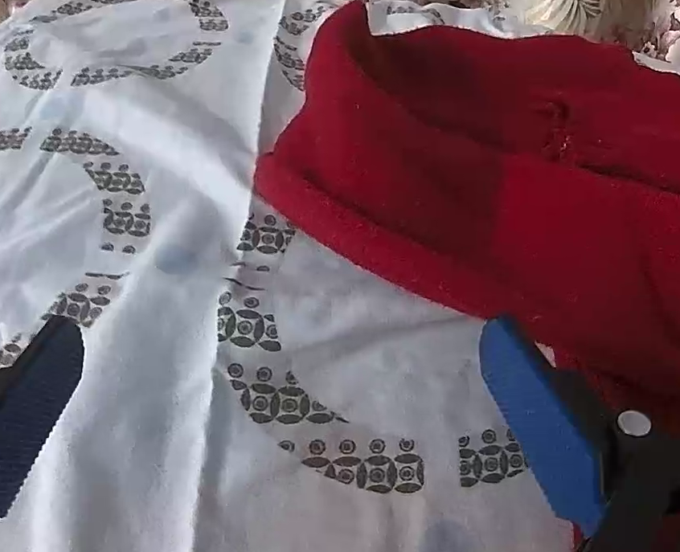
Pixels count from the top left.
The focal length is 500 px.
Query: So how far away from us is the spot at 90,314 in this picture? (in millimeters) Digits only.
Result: 163
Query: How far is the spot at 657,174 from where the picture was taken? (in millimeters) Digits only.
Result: 225
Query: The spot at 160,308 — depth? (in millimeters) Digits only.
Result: 170
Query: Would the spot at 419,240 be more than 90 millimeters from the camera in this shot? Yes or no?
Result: Yes.
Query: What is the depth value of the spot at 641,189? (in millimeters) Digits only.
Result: 201
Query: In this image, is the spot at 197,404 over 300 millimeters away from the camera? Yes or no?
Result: No.
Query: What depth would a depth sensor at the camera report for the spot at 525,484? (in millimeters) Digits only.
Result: 148
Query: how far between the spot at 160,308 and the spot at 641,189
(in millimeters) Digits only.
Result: 214
